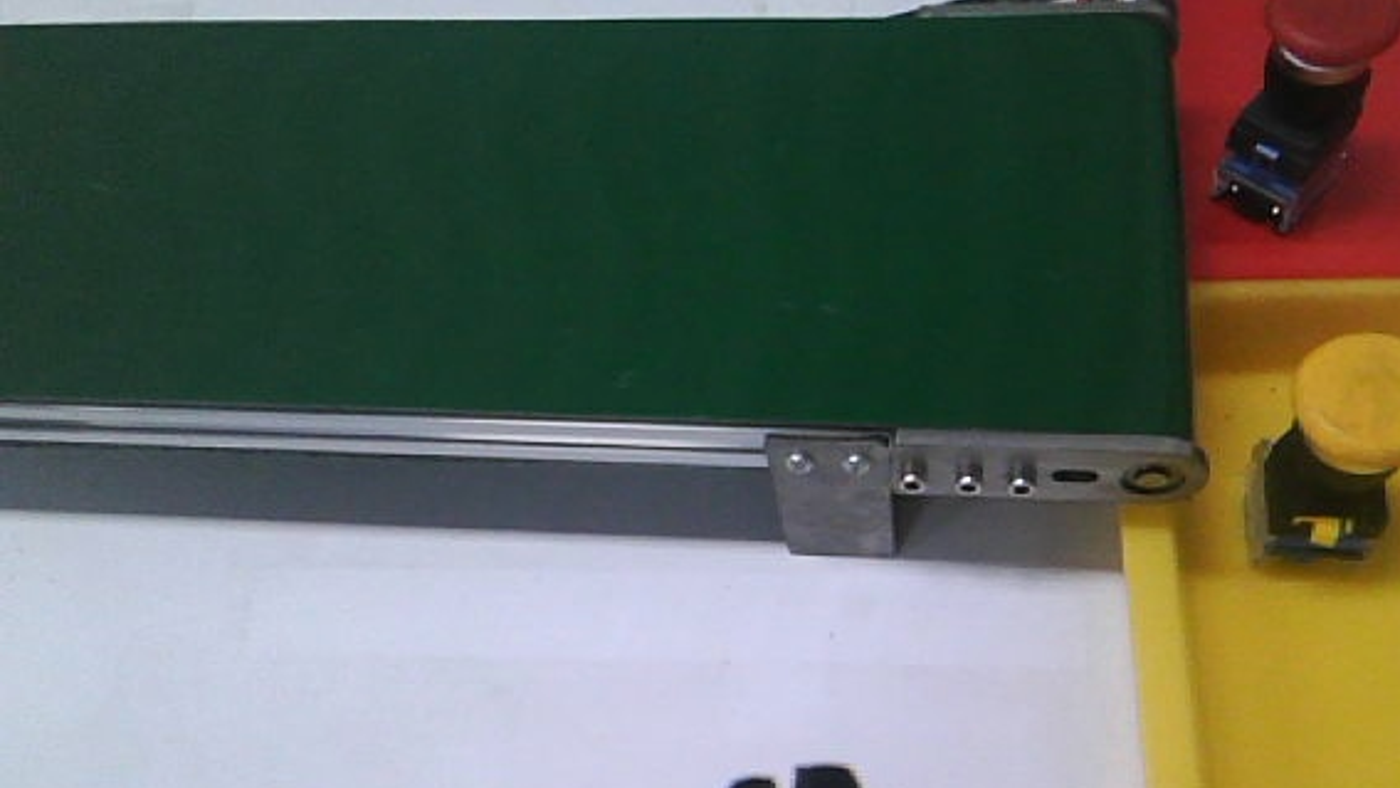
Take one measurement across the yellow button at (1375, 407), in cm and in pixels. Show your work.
True size: about 3.6 cm
Edges: (1375, 334), (1375, 473)
Size in the image = 473 - 334 = 139 px
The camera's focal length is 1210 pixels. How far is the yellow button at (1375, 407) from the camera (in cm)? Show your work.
Depth = focal length * true size / size in the image = 1210 * 3.6 / 139 = 31.3 cm
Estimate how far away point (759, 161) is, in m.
0.36
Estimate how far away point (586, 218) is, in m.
0.36
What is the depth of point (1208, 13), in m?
0.46
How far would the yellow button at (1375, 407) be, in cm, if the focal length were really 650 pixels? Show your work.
Depth = focal length * true size / size in the image = 650 * 3.6 / 139 = 16.8 cm
